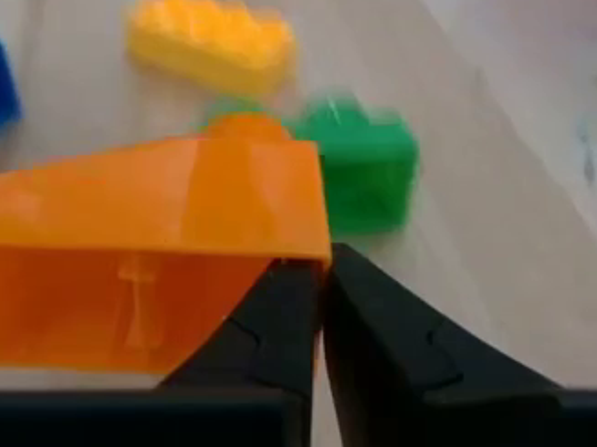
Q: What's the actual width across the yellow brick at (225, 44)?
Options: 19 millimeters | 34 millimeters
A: 34 millimeters
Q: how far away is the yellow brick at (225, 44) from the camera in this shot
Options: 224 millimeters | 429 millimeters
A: 224 millimeters
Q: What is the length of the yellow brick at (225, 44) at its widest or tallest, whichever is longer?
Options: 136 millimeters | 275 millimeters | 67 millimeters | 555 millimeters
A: 67 millimeters
